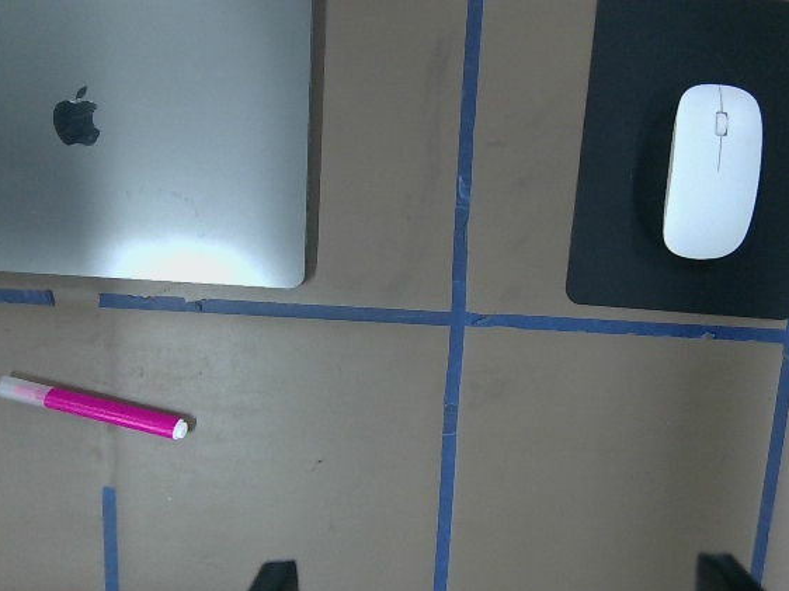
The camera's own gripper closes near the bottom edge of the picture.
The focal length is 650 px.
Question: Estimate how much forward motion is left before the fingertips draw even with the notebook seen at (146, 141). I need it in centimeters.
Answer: ~29.0 centimeters

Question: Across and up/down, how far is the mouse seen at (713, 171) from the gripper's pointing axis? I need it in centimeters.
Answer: 16.1 centimeters right, 13.4 centimeters up

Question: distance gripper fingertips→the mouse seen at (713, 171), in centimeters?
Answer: ~34.8 centimeters

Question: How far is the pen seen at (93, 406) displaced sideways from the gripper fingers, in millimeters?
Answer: 260 millimeters left

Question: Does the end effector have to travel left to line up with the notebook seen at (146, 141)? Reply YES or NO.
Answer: YES

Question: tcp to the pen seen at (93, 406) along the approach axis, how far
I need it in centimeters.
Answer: ~29.7 centimeters

